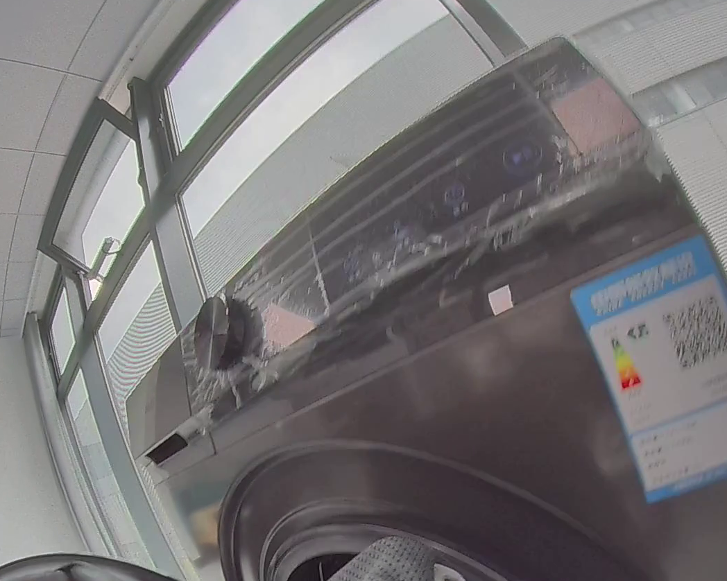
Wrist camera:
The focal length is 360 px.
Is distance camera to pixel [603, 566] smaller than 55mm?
nope
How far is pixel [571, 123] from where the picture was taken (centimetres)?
14
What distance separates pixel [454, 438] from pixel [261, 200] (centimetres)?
141
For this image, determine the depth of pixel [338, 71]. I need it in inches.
51
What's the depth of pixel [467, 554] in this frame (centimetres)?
17
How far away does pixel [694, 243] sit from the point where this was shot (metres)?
0.12
